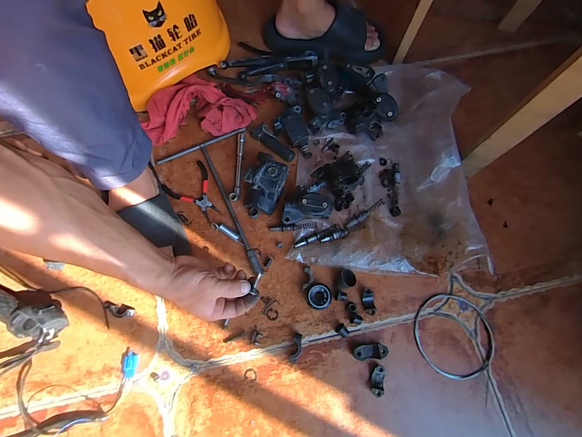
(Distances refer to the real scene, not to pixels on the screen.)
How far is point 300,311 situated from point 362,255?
13.8cm

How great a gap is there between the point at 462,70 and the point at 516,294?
0.452 metres

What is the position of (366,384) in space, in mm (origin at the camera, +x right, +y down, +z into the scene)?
(117, 258, 443)

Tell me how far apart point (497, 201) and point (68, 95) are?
0.630 metres

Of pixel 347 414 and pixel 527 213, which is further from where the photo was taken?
pixel 527 213

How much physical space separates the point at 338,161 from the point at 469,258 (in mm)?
270

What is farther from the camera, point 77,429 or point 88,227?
point 77,429

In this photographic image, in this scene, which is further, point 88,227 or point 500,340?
point 500,340

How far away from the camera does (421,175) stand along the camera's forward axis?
1.674 ft

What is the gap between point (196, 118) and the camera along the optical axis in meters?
0.564

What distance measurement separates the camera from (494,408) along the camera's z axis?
0.435 meters

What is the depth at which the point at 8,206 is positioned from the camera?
9.58 inches

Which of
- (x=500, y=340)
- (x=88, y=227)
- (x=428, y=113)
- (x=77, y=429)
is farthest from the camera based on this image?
(x=428, y=113)

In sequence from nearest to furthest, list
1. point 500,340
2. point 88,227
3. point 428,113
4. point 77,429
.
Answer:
point 88,227 < point 77,429 < point 500,340 < point 428,113

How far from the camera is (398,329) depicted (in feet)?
1.523

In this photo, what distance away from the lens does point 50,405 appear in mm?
422

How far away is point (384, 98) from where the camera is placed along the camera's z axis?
525 millimetres

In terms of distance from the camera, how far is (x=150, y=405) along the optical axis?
0.426 meters

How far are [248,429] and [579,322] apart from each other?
0.553 m

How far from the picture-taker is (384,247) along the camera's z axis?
474mm

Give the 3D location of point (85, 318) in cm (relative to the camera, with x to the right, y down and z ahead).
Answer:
(-33.3, 16.1, 46.1)

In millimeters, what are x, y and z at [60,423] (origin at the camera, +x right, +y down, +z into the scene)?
(-331, 294, 409)

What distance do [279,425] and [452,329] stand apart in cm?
31.0
